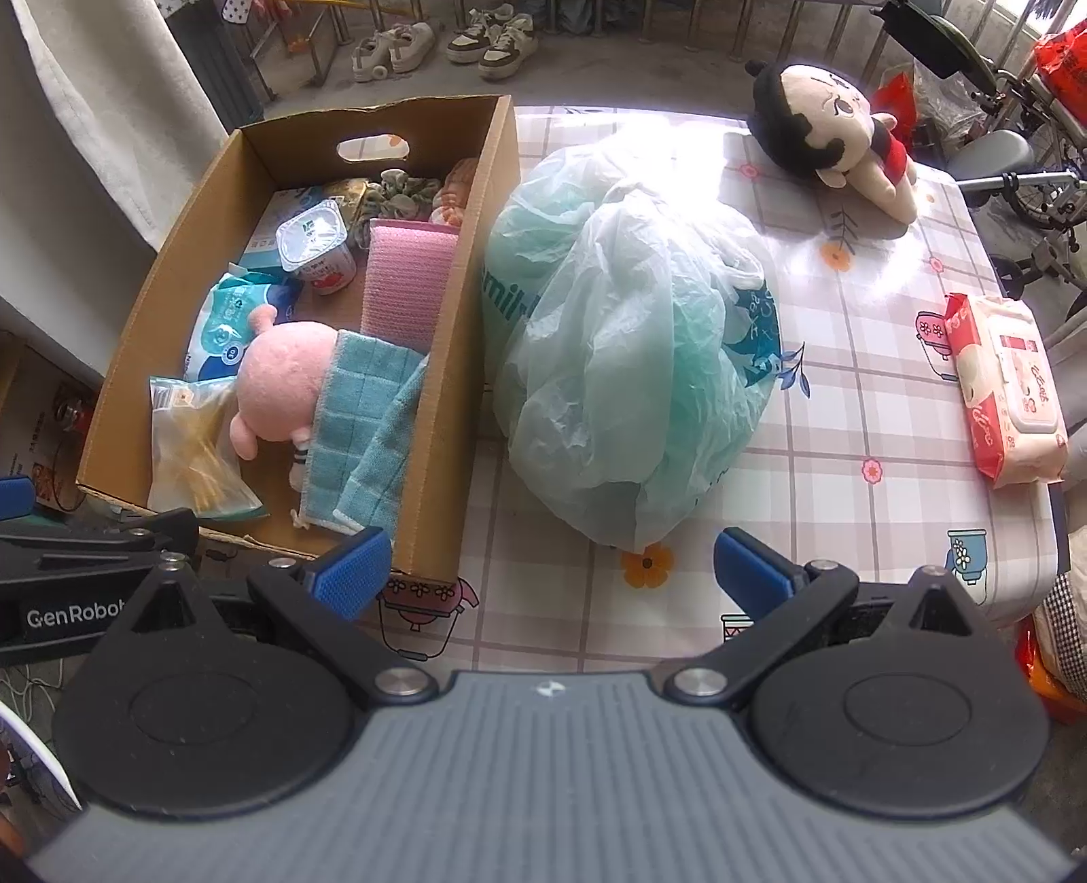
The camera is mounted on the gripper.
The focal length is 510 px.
the pink knitted sponge camera distance = 365 mm
viewer distance to the printed plastic bag located at (632,314) = 250 mm
the printed plastic bag located at (632,314)_width = 207 mm
depth reading for the black-haired plush doll = 379 mm
